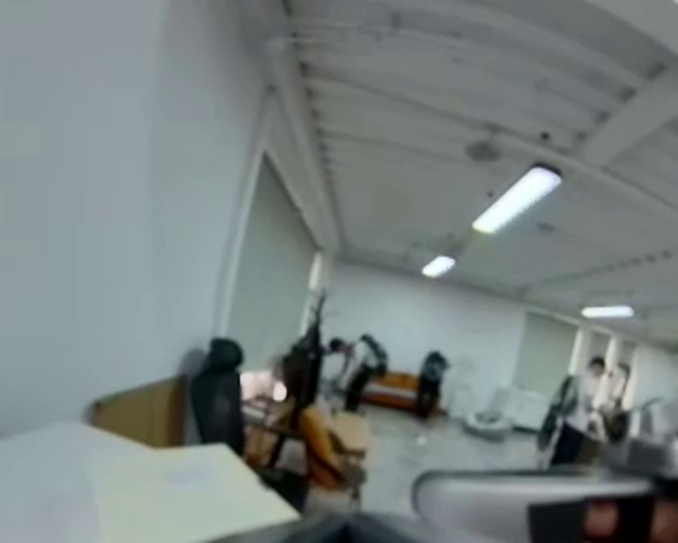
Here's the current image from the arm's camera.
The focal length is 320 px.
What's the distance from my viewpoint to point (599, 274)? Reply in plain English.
It's about 3.75 m away.
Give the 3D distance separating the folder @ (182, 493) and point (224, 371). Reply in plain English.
About 1.31 m.
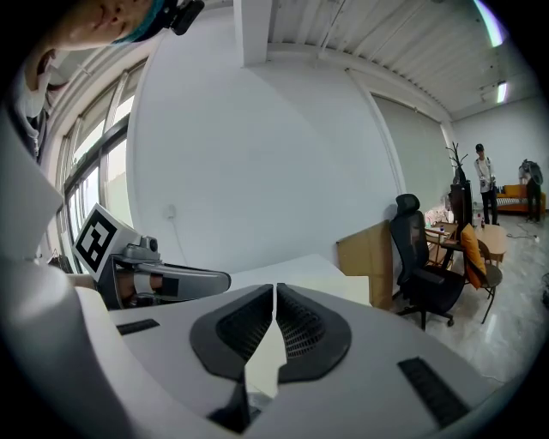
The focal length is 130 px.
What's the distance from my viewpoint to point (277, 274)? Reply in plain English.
It's about 0.59 m away.
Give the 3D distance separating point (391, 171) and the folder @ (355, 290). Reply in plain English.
About 1.30 m.
